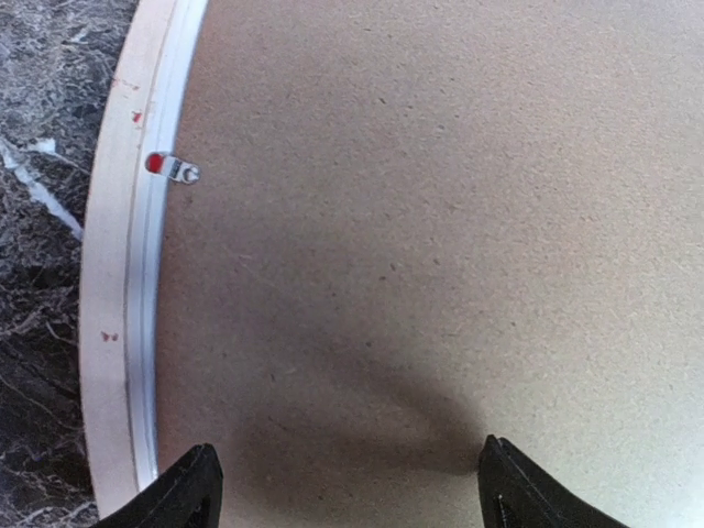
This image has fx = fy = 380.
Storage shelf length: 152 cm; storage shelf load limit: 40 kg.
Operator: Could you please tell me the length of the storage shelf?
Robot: 152 cm
Operator: How far from the brown backing board located at (x=440, y=220) is the spot at (x=103, y=58)? Give it in centimeters. Digits only.
Robot: 15.2
Operator: What's the z-distance of the spot at (x=494, y=395) from the camera? Give it in centimeters. Digits only.
Robot: 10.7
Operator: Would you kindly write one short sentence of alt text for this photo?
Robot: A robot gripper hovers over a speckled brown surface with a pale raised edge and a small clear, red-ended object.
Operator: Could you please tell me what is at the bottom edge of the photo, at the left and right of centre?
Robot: Black gripper fingertips
Operator: Depth reading at the brown backing board located at (x=440, y=220)? Give it in centimeters. Digits only.
Robot: 11.2
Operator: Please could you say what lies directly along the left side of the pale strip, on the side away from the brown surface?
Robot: A dark, marble-patterned surface
Operator: Give me the difference in range between the spot at (x=63, y=56) and the spot at (x=191, y=475), the first being farther. Give it in centimeters. Digits only.
Robot: 3.7
